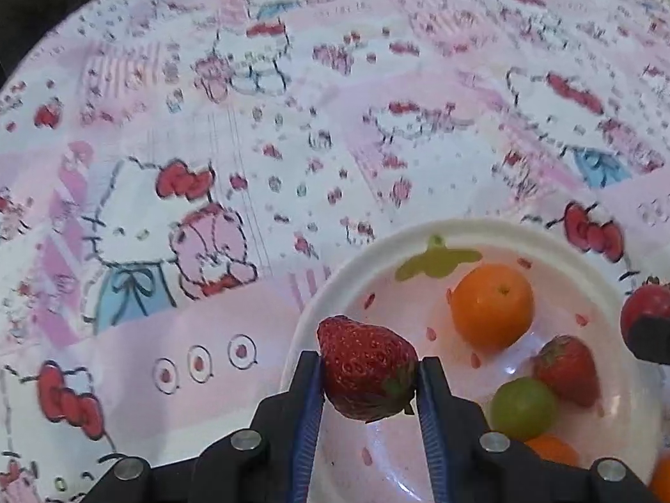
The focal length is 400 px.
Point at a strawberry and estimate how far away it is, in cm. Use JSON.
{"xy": [371, 365], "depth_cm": 11.2}
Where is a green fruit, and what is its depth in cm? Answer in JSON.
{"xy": [523, 406], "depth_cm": 16.7}
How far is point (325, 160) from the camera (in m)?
0.25
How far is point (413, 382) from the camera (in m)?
0.12
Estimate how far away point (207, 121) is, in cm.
26.5
